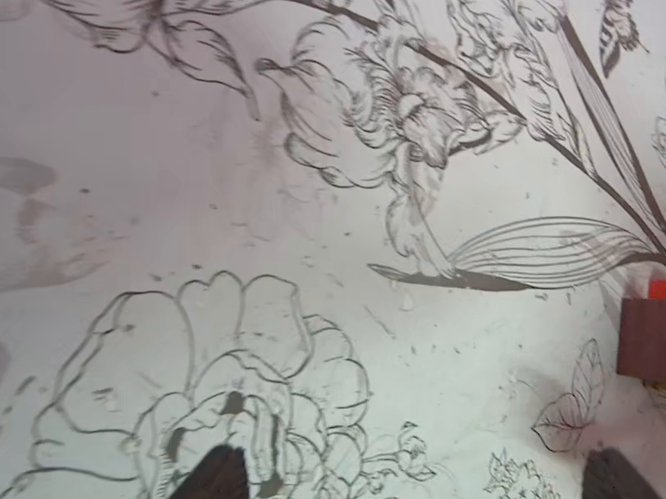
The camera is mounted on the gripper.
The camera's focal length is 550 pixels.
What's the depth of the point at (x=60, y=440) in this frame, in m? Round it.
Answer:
About 0.17 m from the camera.
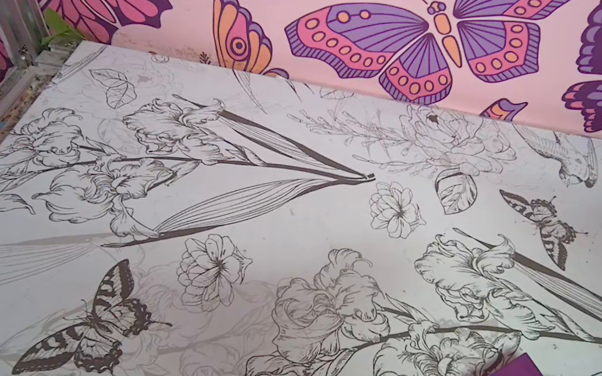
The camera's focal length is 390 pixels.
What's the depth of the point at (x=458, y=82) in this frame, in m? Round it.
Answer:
About 0.50 m from the camera.
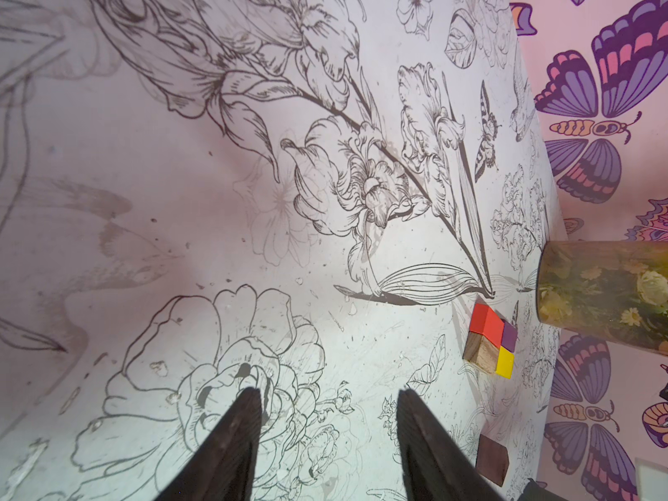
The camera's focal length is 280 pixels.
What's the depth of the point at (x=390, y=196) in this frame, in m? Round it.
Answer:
About 0.20 m from the camera.
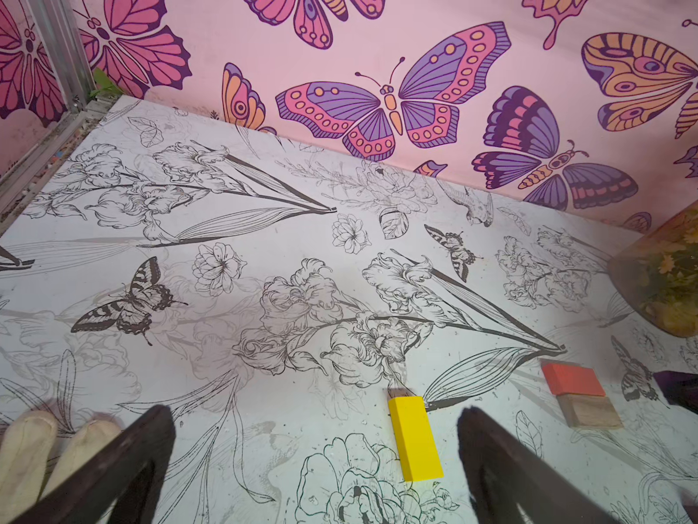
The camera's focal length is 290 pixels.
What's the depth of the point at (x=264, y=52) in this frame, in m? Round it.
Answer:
About 0.41 m from the camera.
